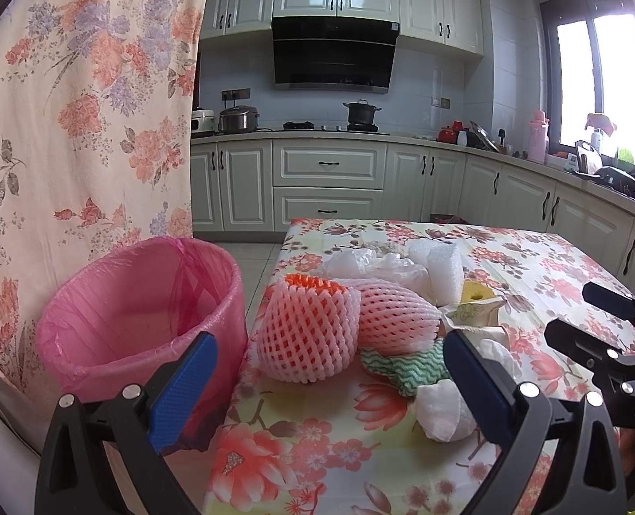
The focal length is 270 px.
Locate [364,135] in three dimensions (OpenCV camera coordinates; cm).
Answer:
(28.4, -76.0, 156.2)

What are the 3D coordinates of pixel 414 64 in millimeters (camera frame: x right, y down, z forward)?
(784, -1611, 1752)

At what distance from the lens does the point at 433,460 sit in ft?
0.499

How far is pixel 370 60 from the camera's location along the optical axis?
5.300 ft

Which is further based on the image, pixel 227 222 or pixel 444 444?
pixel 227 222

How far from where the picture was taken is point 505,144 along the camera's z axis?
1.491 metres

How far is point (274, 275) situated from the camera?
39.6cm

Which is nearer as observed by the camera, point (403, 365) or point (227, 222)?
point (403, 365)

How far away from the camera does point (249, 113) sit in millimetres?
1700

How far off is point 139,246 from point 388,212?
1674 mm

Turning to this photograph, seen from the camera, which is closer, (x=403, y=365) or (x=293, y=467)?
(x=293, y=467)

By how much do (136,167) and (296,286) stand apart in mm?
449

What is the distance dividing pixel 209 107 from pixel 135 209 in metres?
2.030

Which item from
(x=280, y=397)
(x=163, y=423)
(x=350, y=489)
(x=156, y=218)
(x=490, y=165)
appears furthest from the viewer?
(x=490, y=165)

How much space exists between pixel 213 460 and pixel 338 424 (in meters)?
0.108

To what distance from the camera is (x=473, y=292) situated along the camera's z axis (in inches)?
11.67

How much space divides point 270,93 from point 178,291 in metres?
2.100

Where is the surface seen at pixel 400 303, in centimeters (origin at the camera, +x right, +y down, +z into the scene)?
(7.0, 3.9, 22.3)

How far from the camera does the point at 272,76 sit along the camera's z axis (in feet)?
6.089

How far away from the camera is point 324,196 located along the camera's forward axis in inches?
69.50

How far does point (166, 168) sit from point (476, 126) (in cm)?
174.9

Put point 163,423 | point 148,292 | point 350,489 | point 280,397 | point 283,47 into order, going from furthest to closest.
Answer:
1. point 283,47
2. point 148,292
3. point 280,397
4. point 350,489
5. point 163,423

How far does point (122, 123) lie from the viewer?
0.359 meters
